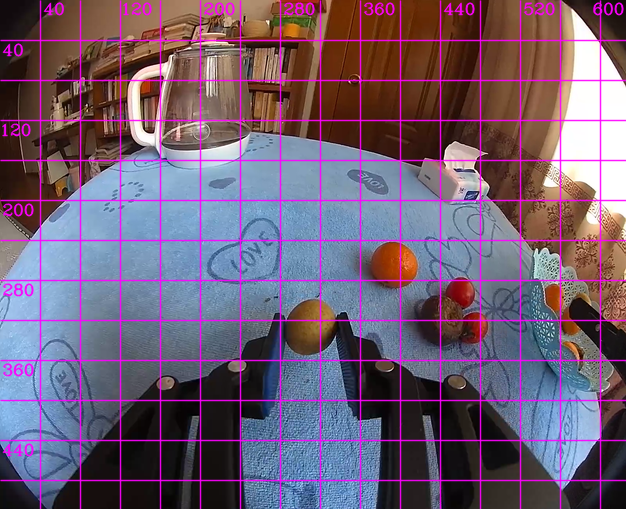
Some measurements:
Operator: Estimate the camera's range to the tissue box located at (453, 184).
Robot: 33.5 cm.
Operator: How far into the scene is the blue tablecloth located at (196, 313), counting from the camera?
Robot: 15.0 cm.
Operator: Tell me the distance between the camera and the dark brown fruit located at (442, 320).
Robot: 15.5 cm.
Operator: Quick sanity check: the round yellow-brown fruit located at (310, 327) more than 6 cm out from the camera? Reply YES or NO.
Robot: YES.
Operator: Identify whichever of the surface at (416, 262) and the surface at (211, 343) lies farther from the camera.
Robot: The surface at (416, 262).
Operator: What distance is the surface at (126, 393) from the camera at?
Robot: 9.6 cm.
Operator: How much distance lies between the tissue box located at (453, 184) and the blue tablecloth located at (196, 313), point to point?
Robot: 40.1 cm.
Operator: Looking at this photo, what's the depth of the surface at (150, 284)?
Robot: 15.8 cm.
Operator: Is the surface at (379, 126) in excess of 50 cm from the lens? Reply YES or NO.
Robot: YES.
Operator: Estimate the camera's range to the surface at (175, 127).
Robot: 27.0 cm.
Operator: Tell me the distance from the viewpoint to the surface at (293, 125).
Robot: 108.6 cm.
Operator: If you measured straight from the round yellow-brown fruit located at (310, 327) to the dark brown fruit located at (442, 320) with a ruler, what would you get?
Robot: 10.9 cm.
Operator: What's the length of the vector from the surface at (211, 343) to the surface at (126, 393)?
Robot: 6.9 cm.
